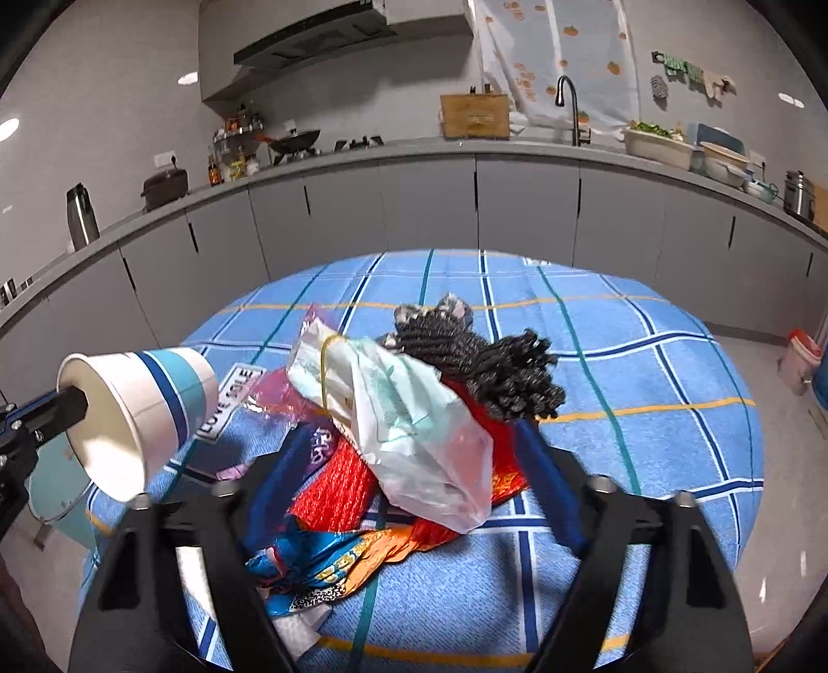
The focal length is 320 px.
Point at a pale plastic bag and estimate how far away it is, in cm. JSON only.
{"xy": [418, 438], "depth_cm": 11.8}
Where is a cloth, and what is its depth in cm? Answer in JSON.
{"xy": [660, 407], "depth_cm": 18.5}
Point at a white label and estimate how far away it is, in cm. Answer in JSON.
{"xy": [239, 377], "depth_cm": 27.3}
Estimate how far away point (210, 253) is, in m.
1.363
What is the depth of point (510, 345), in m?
0.129
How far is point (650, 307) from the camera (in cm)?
27.3
